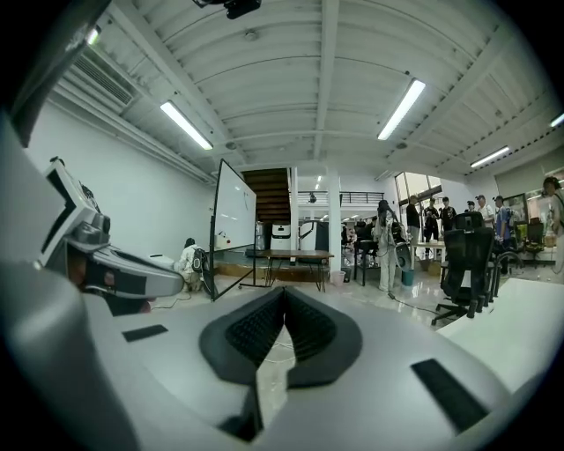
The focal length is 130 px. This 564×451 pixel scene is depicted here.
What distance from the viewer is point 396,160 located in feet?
8.598

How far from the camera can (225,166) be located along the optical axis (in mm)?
1249

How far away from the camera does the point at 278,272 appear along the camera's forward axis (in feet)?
9.026

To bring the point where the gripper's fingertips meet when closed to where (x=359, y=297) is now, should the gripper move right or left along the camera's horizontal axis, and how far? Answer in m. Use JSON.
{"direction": "right", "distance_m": 1.221}

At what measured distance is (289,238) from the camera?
12.011 feet

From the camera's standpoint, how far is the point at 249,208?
2034 millimetres

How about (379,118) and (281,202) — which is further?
(281,202)

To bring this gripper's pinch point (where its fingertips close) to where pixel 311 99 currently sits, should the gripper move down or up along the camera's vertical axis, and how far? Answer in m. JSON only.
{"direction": "up", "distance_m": 1.843}

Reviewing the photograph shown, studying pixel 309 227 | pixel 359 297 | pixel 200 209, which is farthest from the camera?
pixel 200 209

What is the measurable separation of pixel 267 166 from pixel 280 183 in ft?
2.697

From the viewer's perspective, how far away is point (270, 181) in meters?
3.883

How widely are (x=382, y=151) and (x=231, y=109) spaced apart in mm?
3279

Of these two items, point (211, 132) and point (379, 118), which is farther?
point (211, 132)

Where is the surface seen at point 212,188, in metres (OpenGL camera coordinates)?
(-2.512, 1.177, -4.366)

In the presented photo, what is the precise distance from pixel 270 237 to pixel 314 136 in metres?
2.913

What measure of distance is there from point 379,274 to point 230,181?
333.8 centimetres

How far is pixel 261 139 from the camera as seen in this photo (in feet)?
8.218

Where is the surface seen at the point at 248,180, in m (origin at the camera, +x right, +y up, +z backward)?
(-1.017, 1.215, -3.797)

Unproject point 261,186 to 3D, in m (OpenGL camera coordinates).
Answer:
(-0.664, 1.054, -3.938)

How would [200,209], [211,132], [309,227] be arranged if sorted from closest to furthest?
[211,132]
[309,227]
[200,209]

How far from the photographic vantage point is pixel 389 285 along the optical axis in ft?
6.073

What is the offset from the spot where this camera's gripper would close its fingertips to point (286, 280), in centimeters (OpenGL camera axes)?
(8.5, -123.0, -261.2)

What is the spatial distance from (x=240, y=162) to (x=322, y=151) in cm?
209.4

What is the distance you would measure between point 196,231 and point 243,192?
2974 mm

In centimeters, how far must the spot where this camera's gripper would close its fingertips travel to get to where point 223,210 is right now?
129.9

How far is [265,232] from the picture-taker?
3.981m
